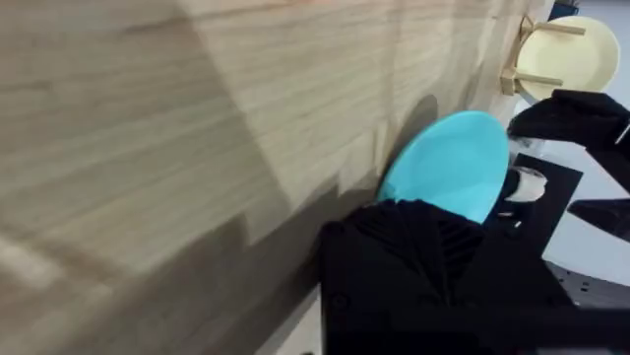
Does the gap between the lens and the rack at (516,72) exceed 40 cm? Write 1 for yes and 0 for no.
1

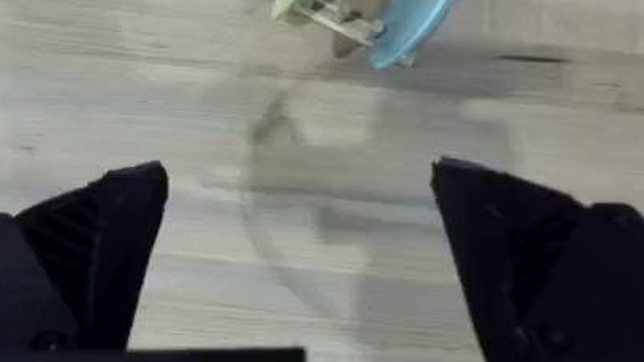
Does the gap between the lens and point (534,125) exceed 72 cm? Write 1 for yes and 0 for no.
0

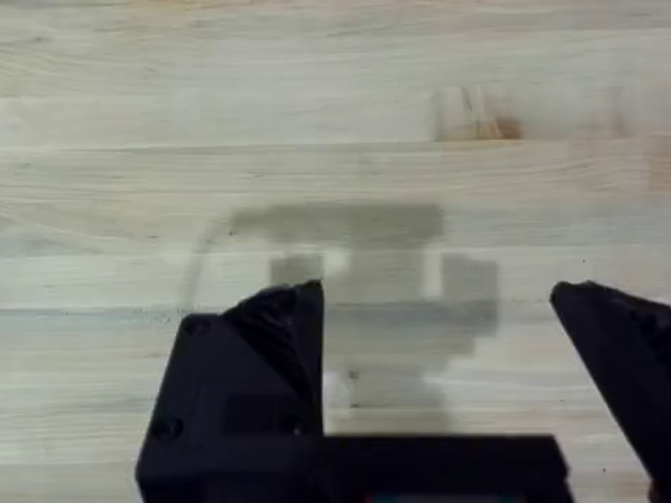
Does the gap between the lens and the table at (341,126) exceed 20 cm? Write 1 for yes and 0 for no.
1

